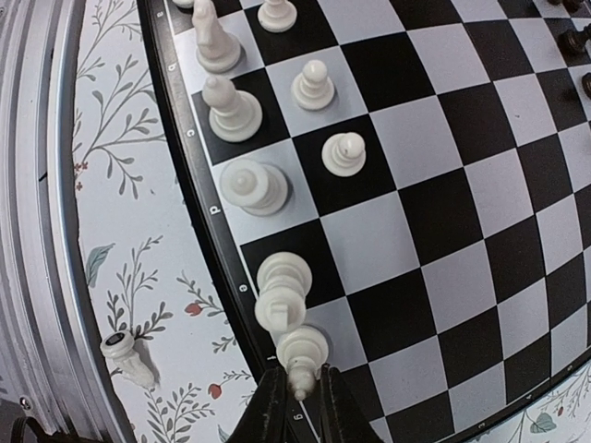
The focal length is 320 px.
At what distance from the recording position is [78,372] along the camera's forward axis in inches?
5.29

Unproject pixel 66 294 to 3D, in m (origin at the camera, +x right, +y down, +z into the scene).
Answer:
(-0.121, 0.040, 0.133)

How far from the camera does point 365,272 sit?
0.12 metres

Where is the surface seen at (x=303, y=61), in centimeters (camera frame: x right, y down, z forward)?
(0.3, -6.2, 11.4)

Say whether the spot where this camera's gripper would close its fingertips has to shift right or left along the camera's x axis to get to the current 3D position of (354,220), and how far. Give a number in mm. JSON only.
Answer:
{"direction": "right", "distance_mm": 20}

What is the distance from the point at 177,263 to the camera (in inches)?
5.24

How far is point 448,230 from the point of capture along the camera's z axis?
116mm

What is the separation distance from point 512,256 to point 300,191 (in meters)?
0.10

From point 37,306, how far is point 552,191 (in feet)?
0.91

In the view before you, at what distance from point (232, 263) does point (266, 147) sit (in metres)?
0.04

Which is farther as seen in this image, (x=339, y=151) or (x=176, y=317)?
(x=176, y=317)

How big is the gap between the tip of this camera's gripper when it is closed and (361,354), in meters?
0.03

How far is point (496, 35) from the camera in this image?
4.47 inches

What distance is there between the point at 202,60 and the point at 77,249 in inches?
4.38

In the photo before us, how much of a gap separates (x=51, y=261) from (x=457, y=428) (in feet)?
0.75

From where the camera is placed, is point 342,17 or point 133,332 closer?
point 342,17

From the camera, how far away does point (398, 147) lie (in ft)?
0.38

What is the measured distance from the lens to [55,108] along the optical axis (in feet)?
0.43

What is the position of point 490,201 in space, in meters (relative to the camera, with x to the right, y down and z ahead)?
(0.082, -0.007, 0.115)

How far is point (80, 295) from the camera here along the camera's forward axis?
135 millimetres

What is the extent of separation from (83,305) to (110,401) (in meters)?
0.06

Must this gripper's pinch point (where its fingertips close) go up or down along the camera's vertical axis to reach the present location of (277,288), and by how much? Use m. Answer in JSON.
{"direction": "up", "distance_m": 0.035}

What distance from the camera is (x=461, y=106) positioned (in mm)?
114

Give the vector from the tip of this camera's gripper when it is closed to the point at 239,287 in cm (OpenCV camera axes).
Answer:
(-2.3, -2.6, 2.3)
